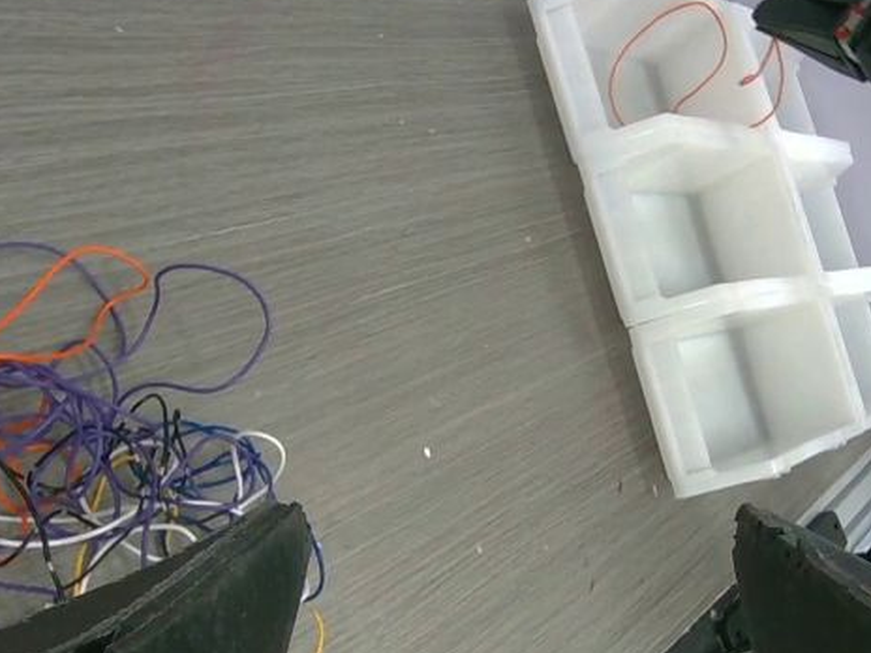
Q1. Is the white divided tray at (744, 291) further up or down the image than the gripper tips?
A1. up

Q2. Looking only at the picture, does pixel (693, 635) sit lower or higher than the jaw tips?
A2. lower

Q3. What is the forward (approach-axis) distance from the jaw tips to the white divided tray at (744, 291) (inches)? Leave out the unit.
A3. 12.0

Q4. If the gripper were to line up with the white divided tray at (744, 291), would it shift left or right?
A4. right

